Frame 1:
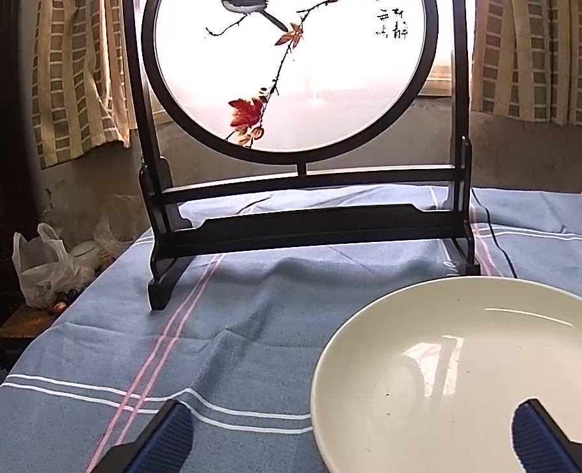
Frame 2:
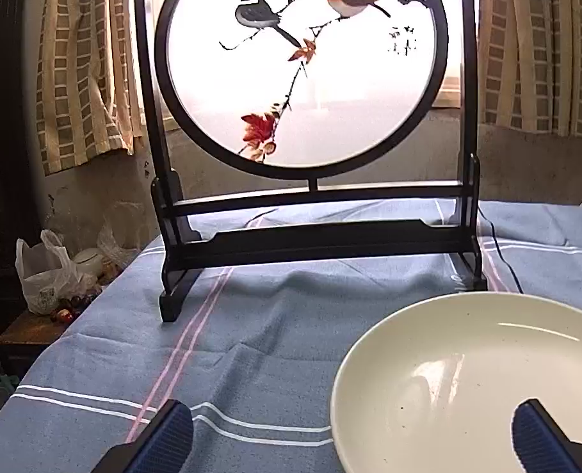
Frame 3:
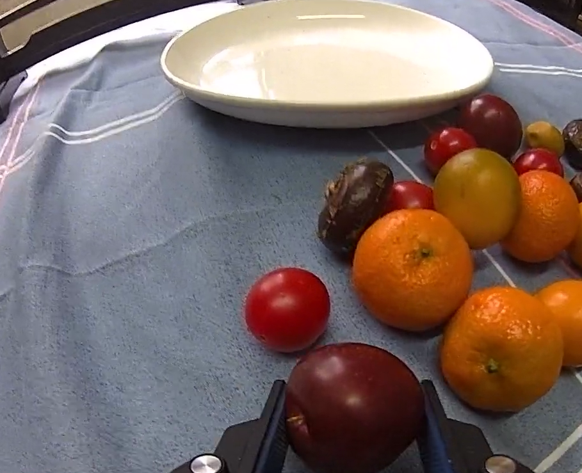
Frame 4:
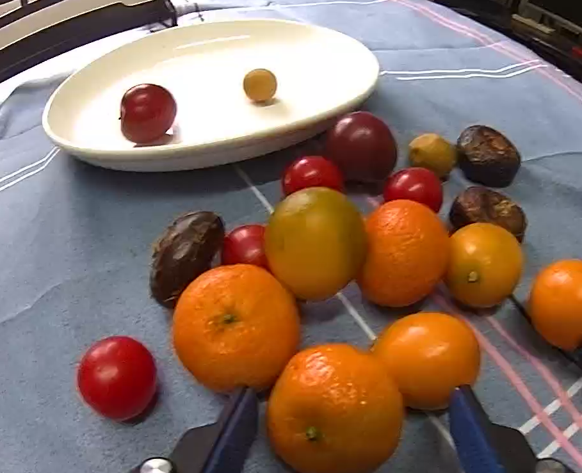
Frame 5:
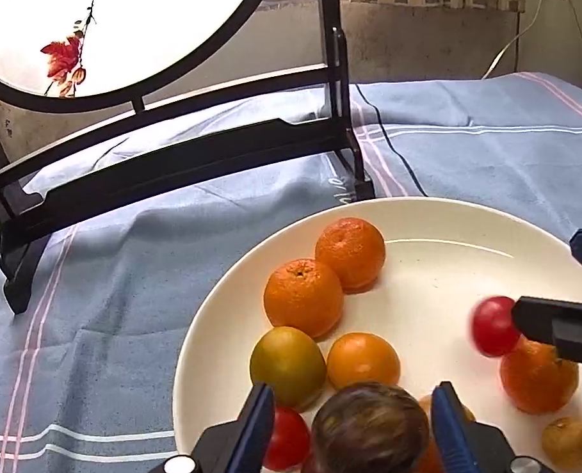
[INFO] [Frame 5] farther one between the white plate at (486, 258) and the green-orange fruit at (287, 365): The white plate.
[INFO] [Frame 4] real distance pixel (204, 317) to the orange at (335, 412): 5.0 cm.
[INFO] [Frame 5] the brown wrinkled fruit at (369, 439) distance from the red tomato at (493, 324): 10.7 cm.
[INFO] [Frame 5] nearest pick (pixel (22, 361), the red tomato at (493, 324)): The red tomato at (493, 324).
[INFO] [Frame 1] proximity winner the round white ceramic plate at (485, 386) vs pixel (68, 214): The round white ceramic plate at (485, 386).
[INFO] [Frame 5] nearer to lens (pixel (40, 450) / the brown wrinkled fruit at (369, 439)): The brown wrinkled fruit at (369, 439).
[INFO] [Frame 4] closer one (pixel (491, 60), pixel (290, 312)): Pixel (290, 312).
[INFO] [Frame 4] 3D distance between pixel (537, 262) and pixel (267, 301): 14.9 cm.
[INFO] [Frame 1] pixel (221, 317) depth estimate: 37.0 cm.
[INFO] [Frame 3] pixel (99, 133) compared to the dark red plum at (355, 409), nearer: The dark red plum at (355, 409).
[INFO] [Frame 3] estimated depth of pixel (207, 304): 15.7 cm.
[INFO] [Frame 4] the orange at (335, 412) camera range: 9.7 cm.
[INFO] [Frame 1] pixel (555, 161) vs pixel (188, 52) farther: Pixel (555, 161).
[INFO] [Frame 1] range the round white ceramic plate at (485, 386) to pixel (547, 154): 100.5 cm.
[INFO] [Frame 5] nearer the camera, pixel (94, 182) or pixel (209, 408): Pixel (209, 408).
